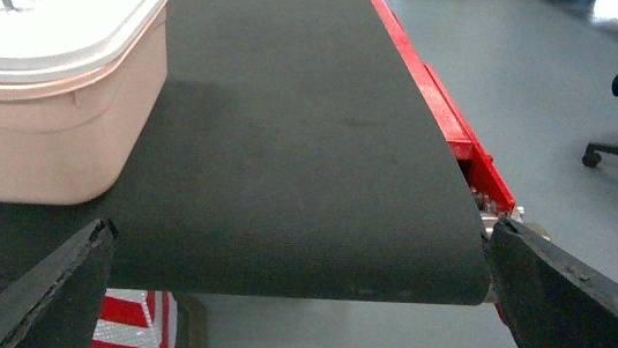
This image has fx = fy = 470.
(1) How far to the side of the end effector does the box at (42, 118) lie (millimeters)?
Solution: Left: 177 mm
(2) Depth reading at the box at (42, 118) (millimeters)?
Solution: 354 mm
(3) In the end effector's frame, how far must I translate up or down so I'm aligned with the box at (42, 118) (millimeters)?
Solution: Down: 101 mm
